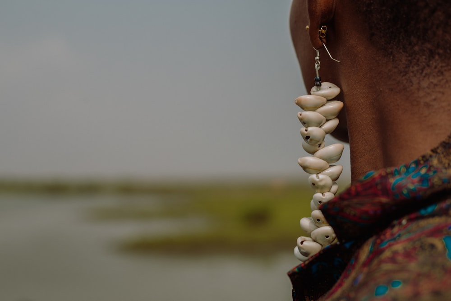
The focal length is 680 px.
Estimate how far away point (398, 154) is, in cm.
34.4
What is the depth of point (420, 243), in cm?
29.8
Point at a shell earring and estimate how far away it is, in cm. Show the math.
Location: (319, 159)
Edge pixels: (314, 253), (324, 26)
Size in pixels = √((324 - 314)² + (253 - 26)²) = 227 px
True size ≈ 13.4 cm
Depth = focal length × true size / size in pixels = 680 × 13.4 / 227 = 40.1 cm
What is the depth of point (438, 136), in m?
0.33
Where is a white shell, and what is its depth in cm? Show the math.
Location: (310, 102)
Edge pixels: (294, 102), (326, 100)
Size in pixels = √((326 - 294)² + (102 - 100)²) = 32 px
True size ≈ 1.9 cm
Depth = focal length × true size / size in pixels = 680 × 1.9 / 32 = 40.4 cm
